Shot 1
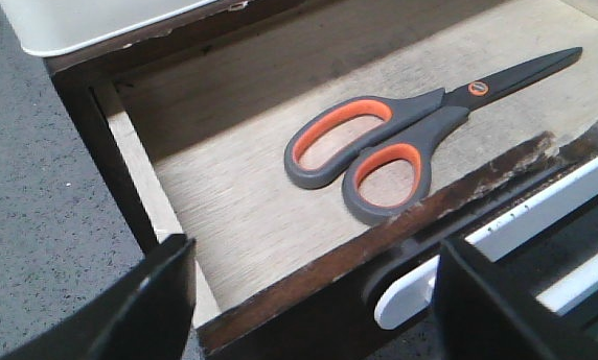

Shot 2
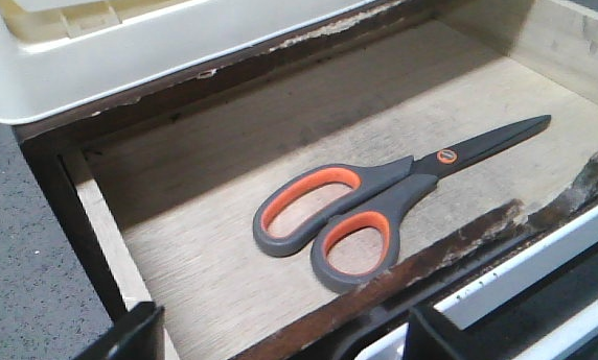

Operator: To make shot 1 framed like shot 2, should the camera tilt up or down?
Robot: up
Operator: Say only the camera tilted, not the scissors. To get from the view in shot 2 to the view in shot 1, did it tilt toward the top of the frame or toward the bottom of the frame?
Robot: toward the bottom of the frame
